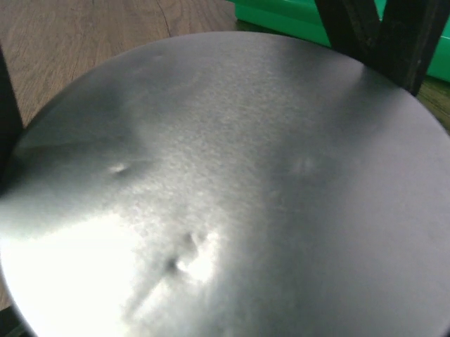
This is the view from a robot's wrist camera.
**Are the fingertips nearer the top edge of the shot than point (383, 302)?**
yes

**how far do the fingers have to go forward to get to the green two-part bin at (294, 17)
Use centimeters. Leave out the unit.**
16.4

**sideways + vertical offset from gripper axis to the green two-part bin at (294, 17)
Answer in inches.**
right 2.0, up 3.5

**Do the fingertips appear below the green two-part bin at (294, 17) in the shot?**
yes

